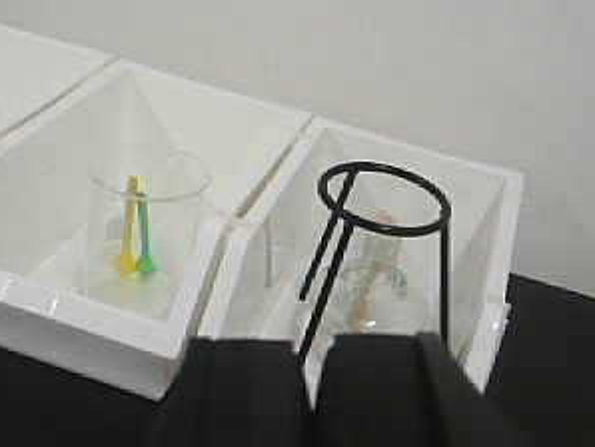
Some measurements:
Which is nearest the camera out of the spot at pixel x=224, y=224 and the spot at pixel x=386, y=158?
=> the spot at pixel x=224, y=224
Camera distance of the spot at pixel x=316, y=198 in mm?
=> roughly 695 mm
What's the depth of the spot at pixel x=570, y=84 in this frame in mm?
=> roughly 708 mm
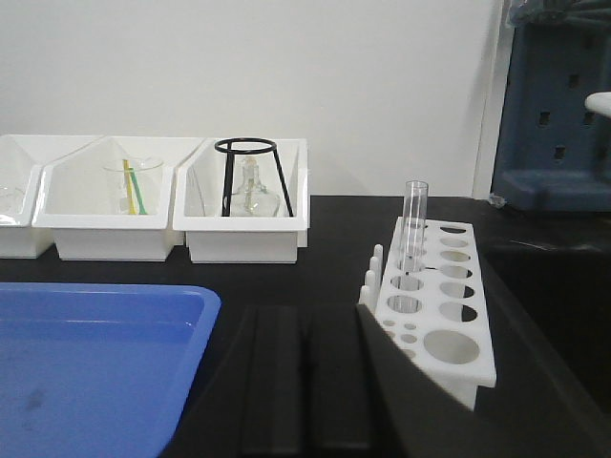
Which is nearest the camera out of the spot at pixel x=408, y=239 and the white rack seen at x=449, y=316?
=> the white rack seen at x=449, y=316
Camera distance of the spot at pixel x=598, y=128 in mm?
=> roughly 754 mm
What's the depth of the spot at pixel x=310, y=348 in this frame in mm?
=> roughly 94 mm
